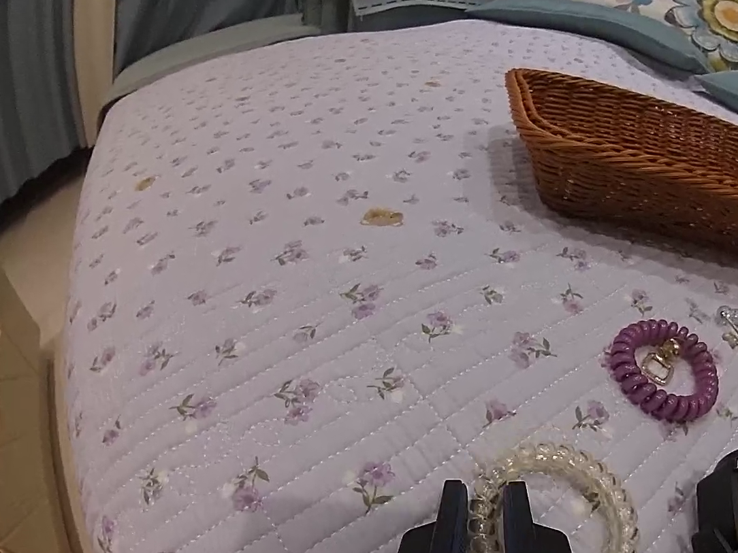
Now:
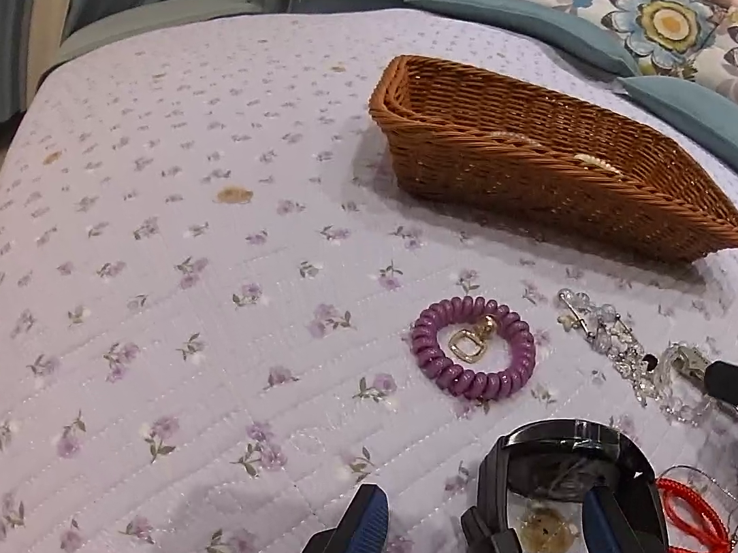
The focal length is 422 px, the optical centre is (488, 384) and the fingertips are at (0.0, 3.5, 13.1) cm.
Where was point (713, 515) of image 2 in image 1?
out of view
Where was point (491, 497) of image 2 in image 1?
[729, 517]
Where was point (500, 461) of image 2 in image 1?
[733, 484]
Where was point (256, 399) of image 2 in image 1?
[477, 438]
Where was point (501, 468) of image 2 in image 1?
[734, 490]
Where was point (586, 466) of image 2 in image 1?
out of view
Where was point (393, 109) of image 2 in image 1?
[545, 128]
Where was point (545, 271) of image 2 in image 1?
[698, 287]
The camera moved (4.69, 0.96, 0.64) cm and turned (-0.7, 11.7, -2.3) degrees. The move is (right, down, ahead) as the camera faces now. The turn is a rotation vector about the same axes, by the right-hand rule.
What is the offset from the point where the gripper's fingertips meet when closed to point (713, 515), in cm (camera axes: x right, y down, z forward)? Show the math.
Match in image 1: out of view, so can't triangulate
Depth by eye ≈ 15.2 cm
Right of the camera ≈ 9.4 cm
Down from the camera ≈ 5.5 cm
Offset = (right, down, depth) - fingertips = (9.4, 5.5, 15.2) - (0.0, 3.5, 13.1) = (9.4, 2.0, 2.1) cm
Between the fingers? no
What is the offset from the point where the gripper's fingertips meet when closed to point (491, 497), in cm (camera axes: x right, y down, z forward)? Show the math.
Match in image 1: (729, 517)
Lens distortion: too large to triangulate
Depth by eye ≈ 11.5 cm
Right of the camera = (x - centre x) × depth / focal length = (491 - 488) × 11.5 / 422 = 0.1 cm
Down from the camera = (y - centre y) × depth / focal length = (497 - 384) × 11.5 / 422 = 3.1 cm
Offset = (right, down, depth) - fingertips = (0.1, 3.1, 11.5) - (0.0, 3.5, 13.1) = (0.1, -0.4, -1.6) cm
Between the fingers? yes
